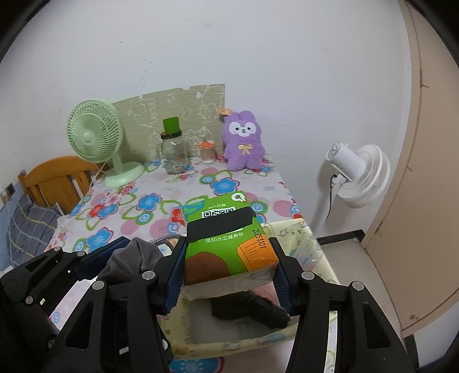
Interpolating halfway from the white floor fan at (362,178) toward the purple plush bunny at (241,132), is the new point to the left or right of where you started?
left
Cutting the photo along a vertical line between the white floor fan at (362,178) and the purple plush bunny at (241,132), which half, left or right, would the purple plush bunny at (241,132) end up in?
left
